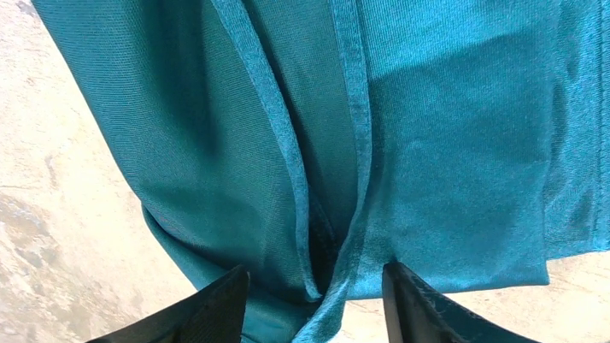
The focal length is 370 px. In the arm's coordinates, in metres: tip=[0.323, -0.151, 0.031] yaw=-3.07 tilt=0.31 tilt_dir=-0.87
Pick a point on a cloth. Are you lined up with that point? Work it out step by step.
Cloth: at (343, 136)
Where the gripper would land: (321, 270)
Offset right in the image: about 0.007 m
Offset up in the image: about 0.055 m
Image right, in the arm's axes = (cos(yaw), sin(yaw)) = (cos(-3.07), sin(-3.07)) = (-0.997, -0.072)
Image up, in the arm's axes = (-sin(yaw), cos(yaw)) = (0.072, -0.997)
Move = offset right * image right + offset up * image up = 0.007 * (-0.997, -0.072) + 0.055 * (0.072, -0.997) = (-0.003, -0.055) m
New position = tip + move = (0.323, -0.151) + (-0.003, -0.055) = (0.320, -0.206) m
Distance to move = sqrt((-0.003)^2 + (-0.055)^2) = 0.055 m
Lined up (within 0.02 m)? 0.055 >= 0.02, so no
